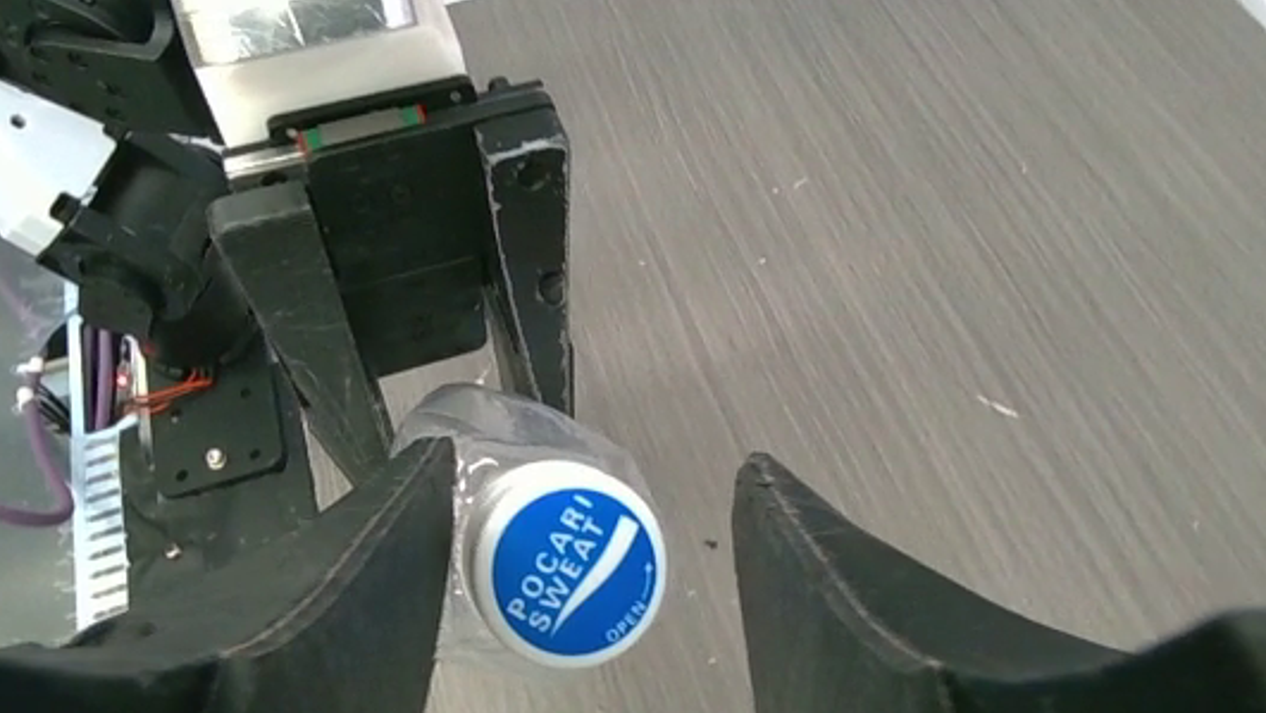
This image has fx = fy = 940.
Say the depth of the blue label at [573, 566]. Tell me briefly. In this image, the depth of the blue label at [573, 566] is roughly 13.2 cm.
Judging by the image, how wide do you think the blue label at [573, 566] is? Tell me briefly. The blue label at [573, 566] is roughly 2.3 cm across.
